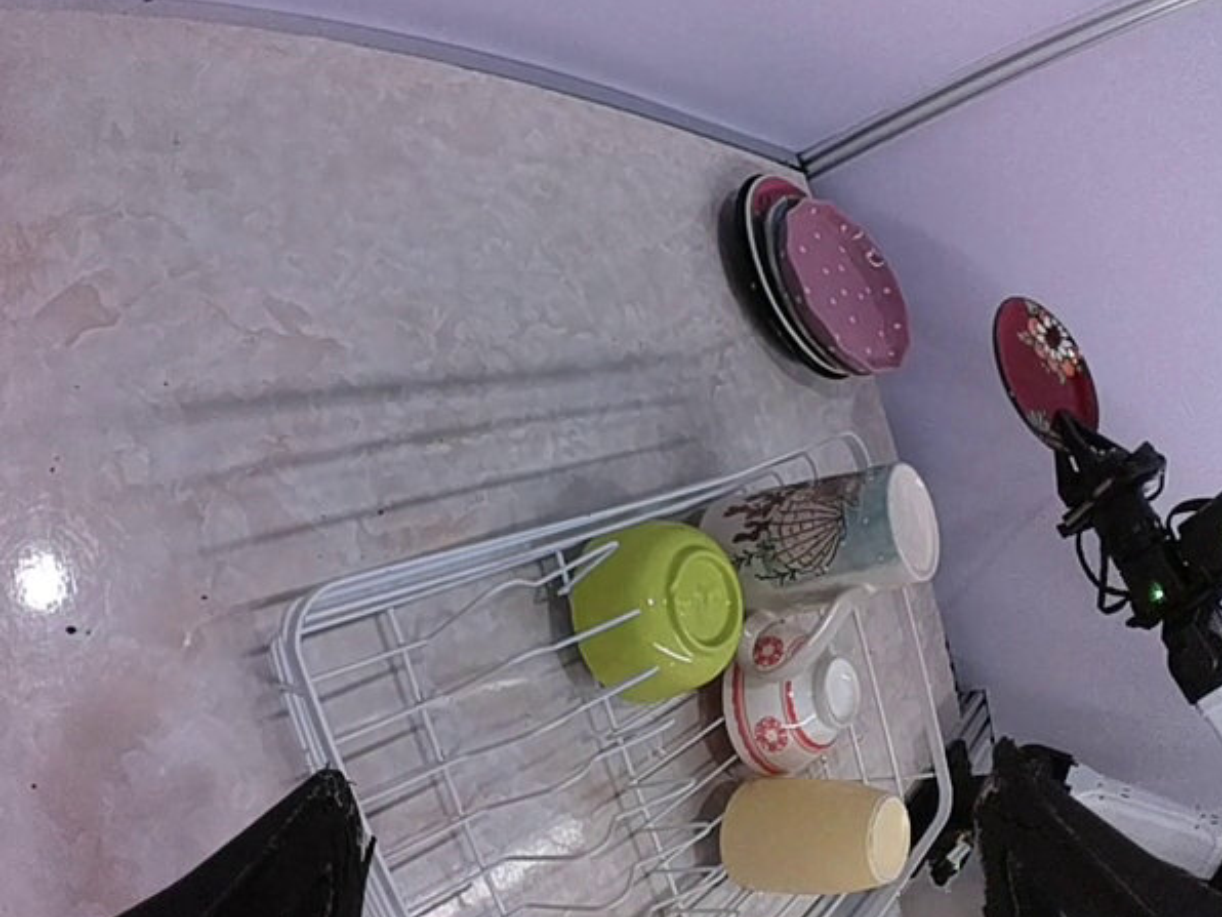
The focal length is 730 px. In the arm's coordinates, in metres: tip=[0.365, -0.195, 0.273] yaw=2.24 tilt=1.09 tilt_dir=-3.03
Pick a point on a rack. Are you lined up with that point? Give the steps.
Rack: pixel (540, 809)
Going straight down, the gripper lands at: (238, 738)
Gap right in the picture ≈ 0.169 m
Gap up in the picture ≈ -0.029 m
Picture right, in the arm's axes = (cos(yaw), sin(yaw)) = (cos(2.24), sin(2.24)) = (-0.620, 0.784)
Picture up, in the arm's axes = (-sin(yaw), cos(yaw)) = (-0.784, -0.620)
Move = gap right × picture right + gap up × picture up = 0.169 × (-0.620, 0.784) + (-0.029) × (-0.784, -0.620) = (-0.082, 0.150) m
New position = tip + move = (0.365, -0.195) + (-0.082, 0.150) = (0.283, -0.045) m
Length of the move = √((-0.082)² + 0.150²) = 0.171 m
Lined up (within 0.02 m)? 0.171 ≥ 0.02, so no
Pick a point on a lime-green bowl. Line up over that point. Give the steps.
Lime-green bowl: pixel (667, 573)
Going straight down, the gripper lands at: (238, 738)
Gap right in the picture ≈ 0.199 m
Gap up in the picture ≈ 0.100 m
Picture right, in the arm's axes = (cos(yaw), sin(yaw)) = (cos(2.24), sin(2.24)) = (-0.620, 0.784)
Picture up, in the arm's axes = (-sin(yaw), cos(yaw)) = (-0.784, -0.620)
Move = gap right × picture right + gap up × picture up = 0.199 × (-0.620, 0.784) + 0.100 × (-0.784, -0.620) = (-0.202, 0.094) m
New position = tip + move = (0.365, -0.195) + (-0.202, 0.094) = (0.163, -0.101) m
Length of the move = √((-0.202)² + 0.094²) = 0.223 m
Lined up to begin with (within 0.02 m)? 0.223 ≥ 0.02, so no
